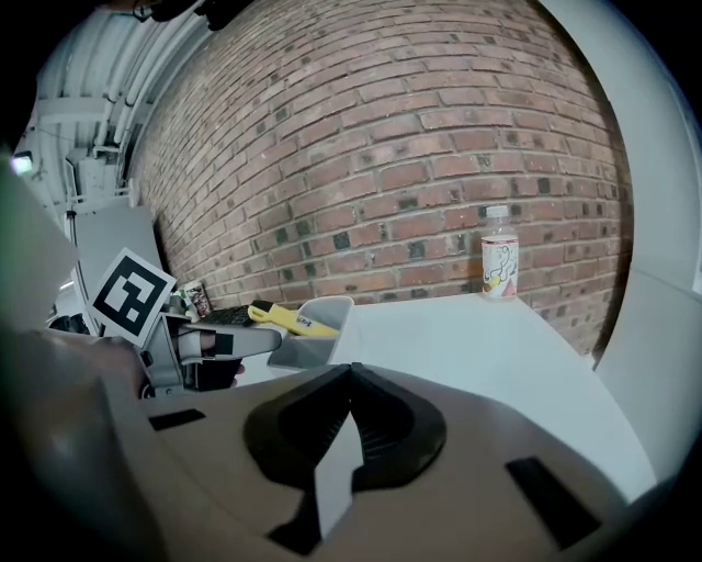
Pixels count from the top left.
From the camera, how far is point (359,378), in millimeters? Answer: 92mm
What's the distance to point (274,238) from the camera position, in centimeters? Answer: 45.7cm
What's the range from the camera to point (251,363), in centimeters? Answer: 27.5cm
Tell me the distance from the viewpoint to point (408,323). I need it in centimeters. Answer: 29.7cm
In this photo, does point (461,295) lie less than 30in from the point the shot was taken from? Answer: yep
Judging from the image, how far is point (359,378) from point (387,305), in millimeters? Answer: 309mm
